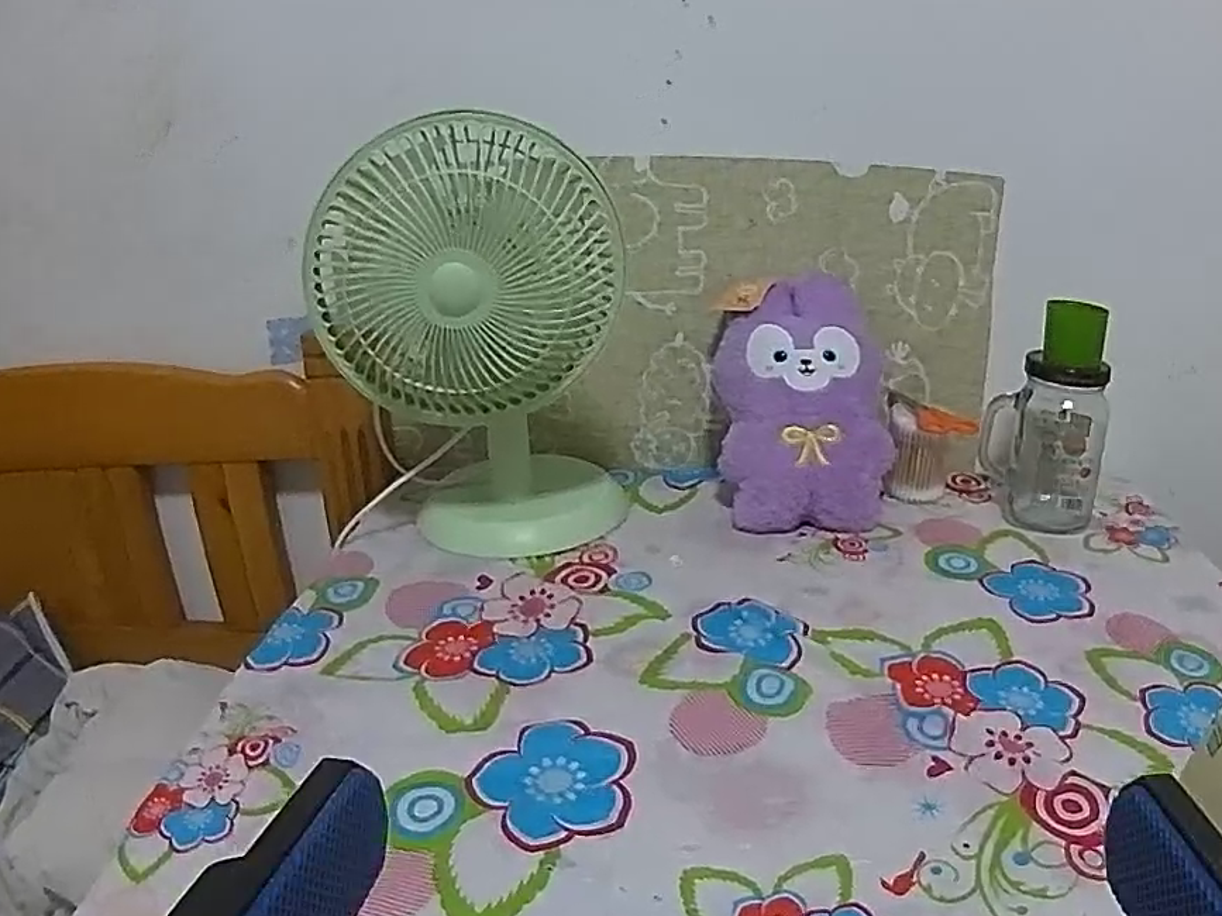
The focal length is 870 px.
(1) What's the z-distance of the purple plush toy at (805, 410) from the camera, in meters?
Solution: That's 0.665 meters.
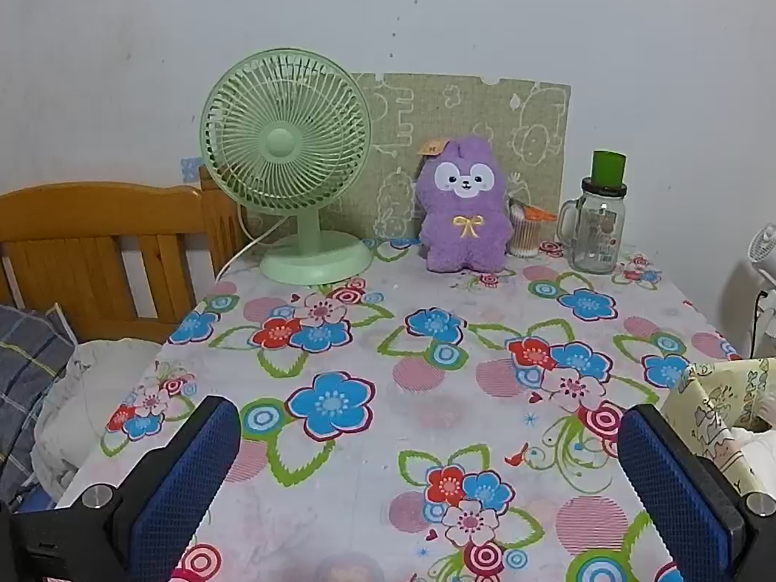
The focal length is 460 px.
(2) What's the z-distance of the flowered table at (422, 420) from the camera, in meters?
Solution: That's 0.396 meters.
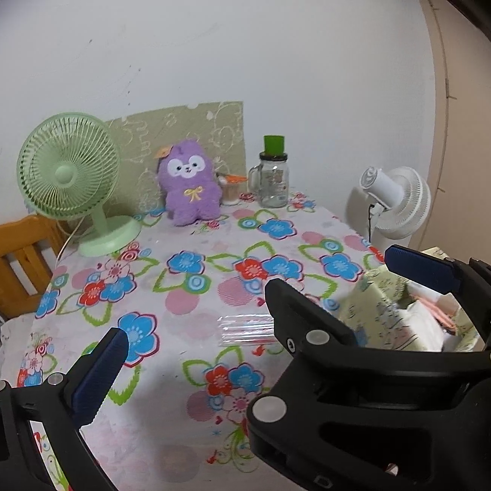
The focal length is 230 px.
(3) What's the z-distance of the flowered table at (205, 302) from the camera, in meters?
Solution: That's 0.348 meters.
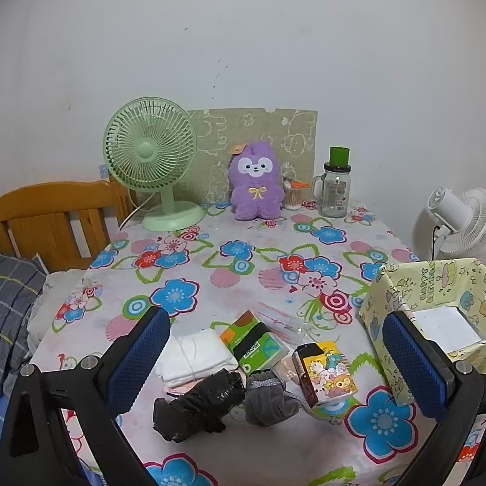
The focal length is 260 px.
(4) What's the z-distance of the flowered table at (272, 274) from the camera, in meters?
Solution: That's 0.452 meters.
